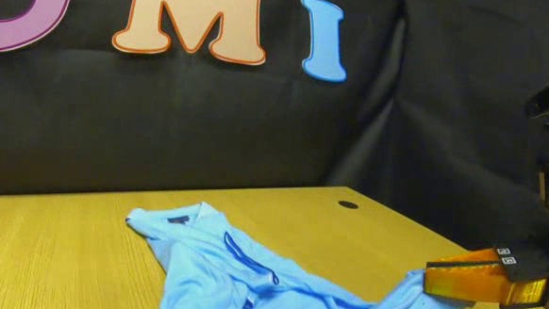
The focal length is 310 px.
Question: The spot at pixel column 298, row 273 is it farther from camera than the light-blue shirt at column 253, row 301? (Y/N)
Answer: Y

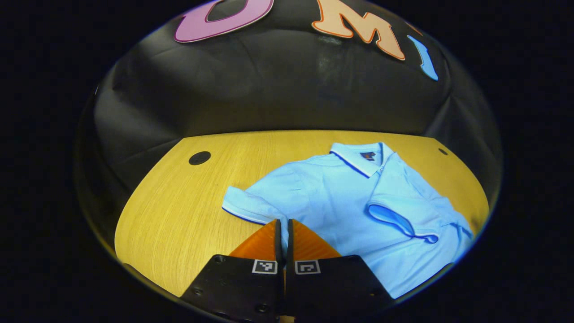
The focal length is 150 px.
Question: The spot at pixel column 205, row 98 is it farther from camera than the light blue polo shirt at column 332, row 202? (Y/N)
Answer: Y

